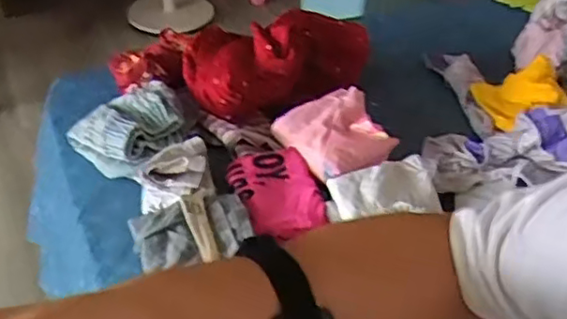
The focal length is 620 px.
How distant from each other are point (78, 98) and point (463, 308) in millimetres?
824

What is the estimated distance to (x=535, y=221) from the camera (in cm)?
32.6

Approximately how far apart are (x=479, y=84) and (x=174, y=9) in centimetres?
151.0

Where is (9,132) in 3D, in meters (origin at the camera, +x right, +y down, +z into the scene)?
(-0.780, -0.076, 1.782)

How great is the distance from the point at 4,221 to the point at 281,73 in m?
0.93

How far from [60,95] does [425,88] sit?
0.61 m

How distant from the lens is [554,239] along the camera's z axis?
313mm

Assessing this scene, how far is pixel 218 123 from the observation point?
0.88 m

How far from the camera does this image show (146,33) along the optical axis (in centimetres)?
212.3

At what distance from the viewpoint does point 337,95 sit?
0.92 metres

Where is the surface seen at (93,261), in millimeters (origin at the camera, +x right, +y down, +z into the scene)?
(-232, 124, 760)

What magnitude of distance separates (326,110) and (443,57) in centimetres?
34.9

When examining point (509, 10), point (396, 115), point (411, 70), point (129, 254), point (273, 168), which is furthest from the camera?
point (509, 10)

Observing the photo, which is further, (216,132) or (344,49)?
(344,49)

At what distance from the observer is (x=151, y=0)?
2.48 meters

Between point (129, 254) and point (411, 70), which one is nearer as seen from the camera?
point (129, 254)

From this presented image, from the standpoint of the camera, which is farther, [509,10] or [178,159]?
[509,10]

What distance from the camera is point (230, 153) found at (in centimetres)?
88.2

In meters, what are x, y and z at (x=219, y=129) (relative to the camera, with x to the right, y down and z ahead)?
(-0.090, -0.042, 0.876)

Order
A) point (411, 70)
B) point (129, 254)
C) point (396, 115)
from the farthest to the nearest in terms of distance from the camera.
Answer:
1. point (411, 70)
2. point (396, 115)
3. point (129, 254)

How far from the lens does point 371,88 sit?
3.451ft

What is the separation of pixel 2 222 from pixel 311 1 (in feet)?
5.27

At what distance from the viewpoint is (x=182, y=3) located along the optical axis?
7.434ft
